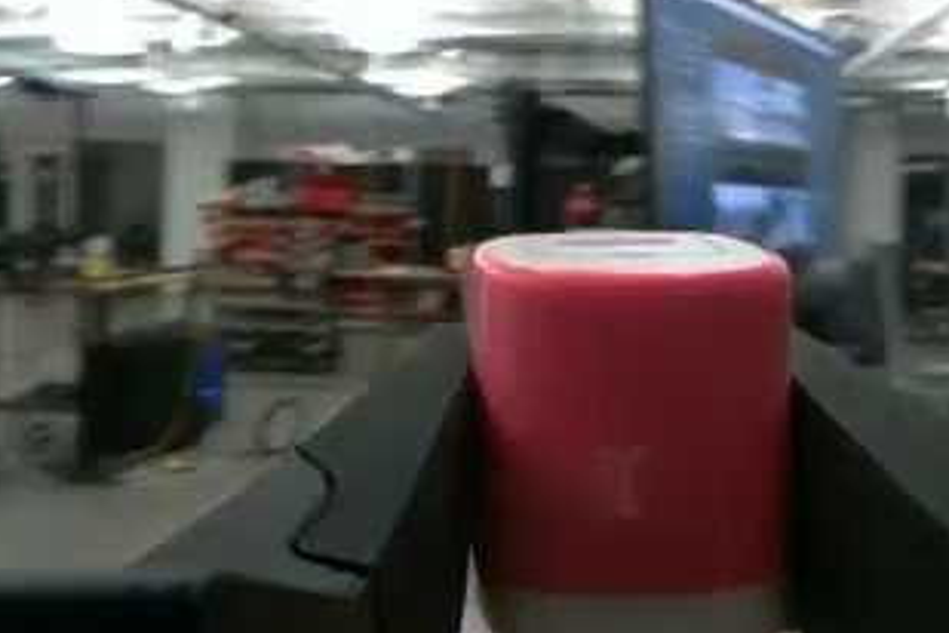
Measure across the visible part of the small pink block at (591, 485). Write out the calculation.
Real span ≈ 2.7 cm
Edge pixels: (483, 485), (784, 485)
Span in the image = 784 - 483 = 301 px
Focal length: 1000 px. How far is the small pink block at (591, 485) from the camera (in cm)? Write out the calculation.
Distance = focal length * real span / span in the image = 1000 * 2.7 / 301 = 9.0 cm
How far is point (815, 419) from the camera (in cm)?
8.5
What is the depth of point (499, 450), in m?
0.089
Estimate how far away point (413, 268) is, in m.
4.869
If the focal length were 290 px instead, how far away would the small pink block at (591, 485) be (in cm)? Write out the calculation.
Distance = focal length * real span / span in the image = 290 * 2.7 / 301 = 2.6 cm
